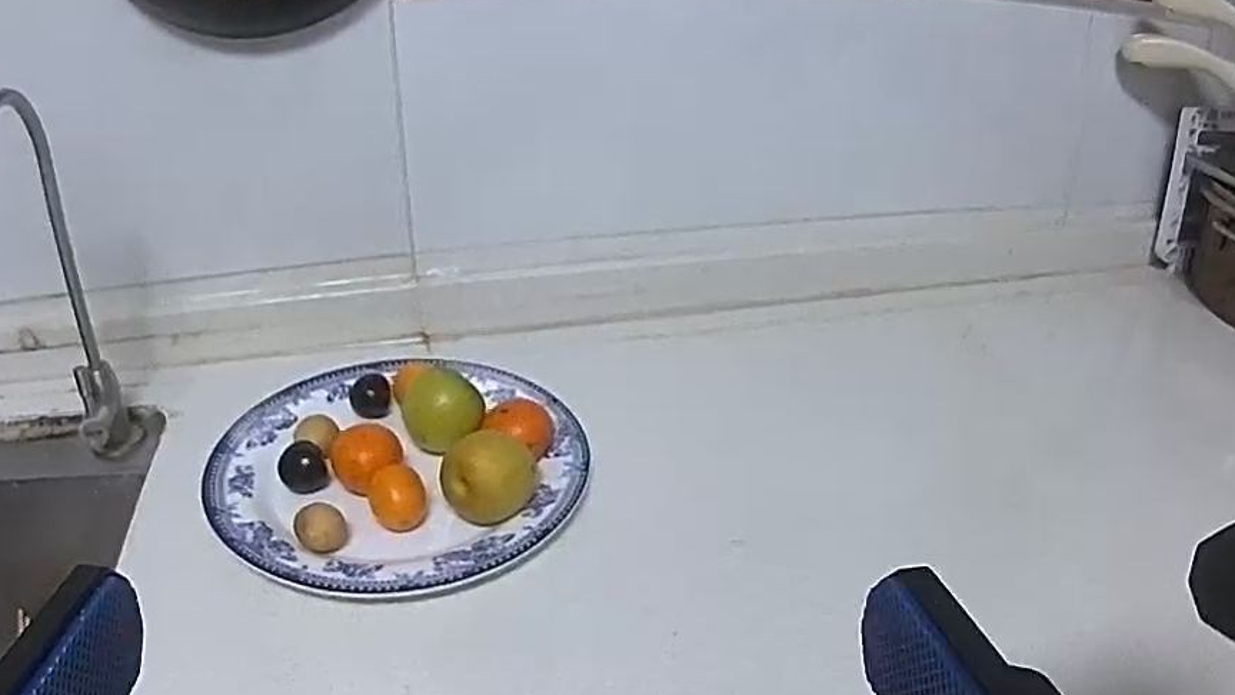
Report the depth value at the blue-and-white plate @ (245, 504). Answer in cm.
Answer:
47.2
the depth at the green apple @ (483, 472)? Answer in cm.
Answer:
44.2
Before the grasp: does the green apple @ (483, 472) fit within a 2 cm grip aperture?
Answer:
Nope.
